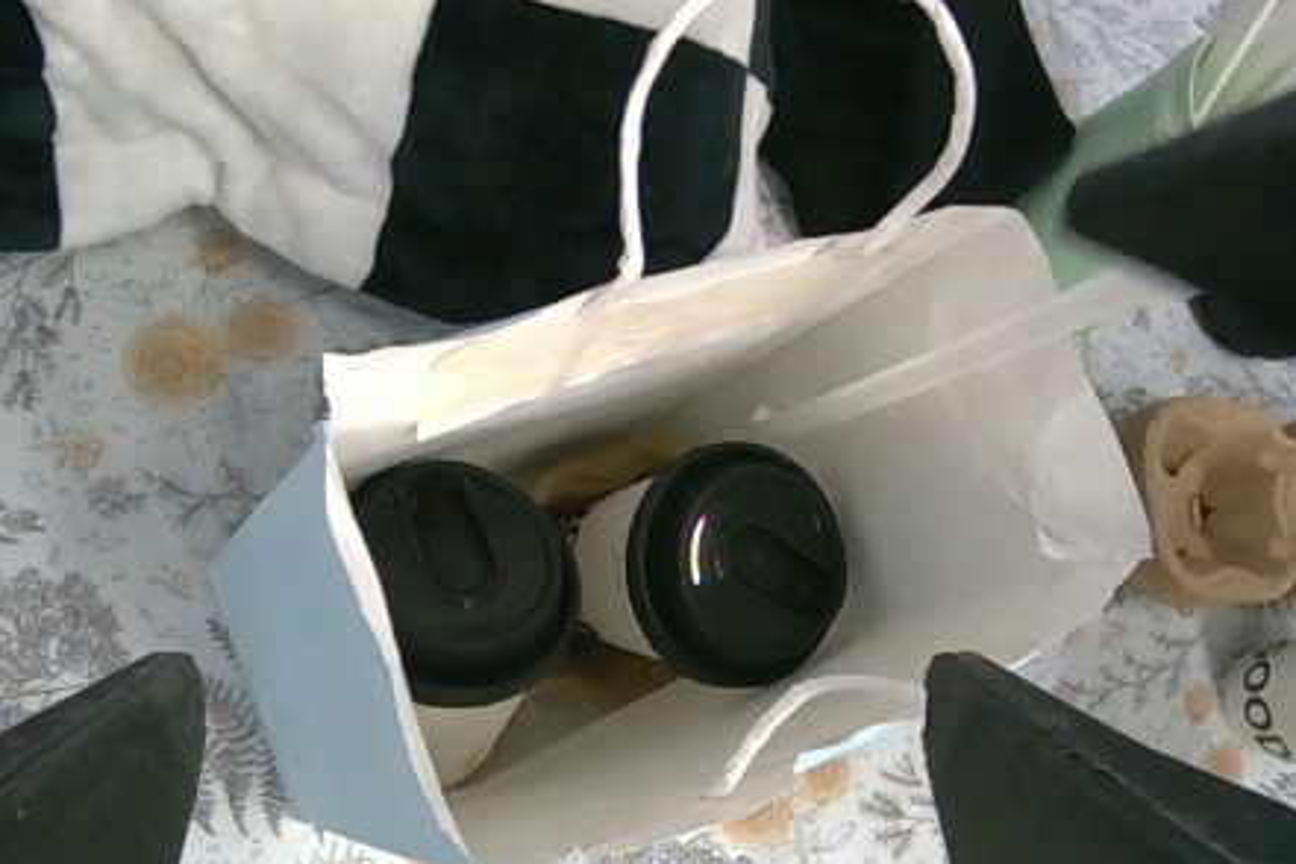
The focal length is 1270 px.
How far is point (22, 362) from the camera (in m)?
0.514
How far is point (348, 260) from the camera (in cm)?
52.5
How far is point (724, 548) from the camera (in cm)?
44.6
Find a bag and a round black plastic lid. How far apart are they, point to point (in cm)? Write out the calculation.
Bag: pixel (974, 474), depth ≈ 41.1 cm
Round black plastic lid: pixel (465, 542), depth ≈ 41.5 cm
Offset in the image plane ≈ 16.7 cm
Depth offset = 41.5 - 41.1 = 0.4 cm
Straight-line distance = sqrt(offset in the image plane^2 + depth offset^2) = sqrt(16.7^2 + 0.4^2) = 16.7 cm
